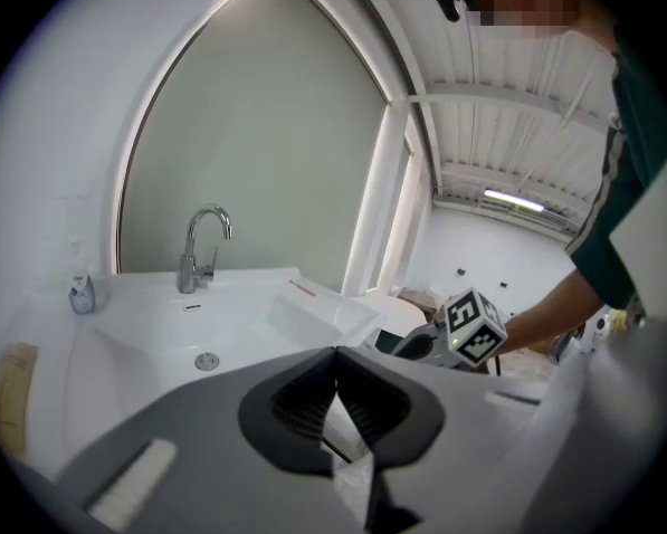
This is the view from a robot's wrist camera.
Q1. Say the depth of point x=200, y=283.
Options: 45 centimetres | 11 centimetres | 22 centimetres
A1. 45 centimetres

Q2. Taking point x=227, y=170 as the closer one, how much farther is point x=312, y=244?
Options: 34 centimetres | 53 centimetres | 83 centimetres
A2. 53 centimetres

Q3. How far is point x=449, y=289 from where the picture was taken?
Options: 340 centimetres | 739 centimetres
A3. 340 centimetres

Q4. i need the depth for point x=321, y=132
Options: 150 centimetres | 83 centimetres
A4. 83 centimetres

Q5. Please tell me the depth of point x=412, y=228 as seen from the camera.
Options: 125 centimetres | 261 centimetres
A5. 261 centimetres

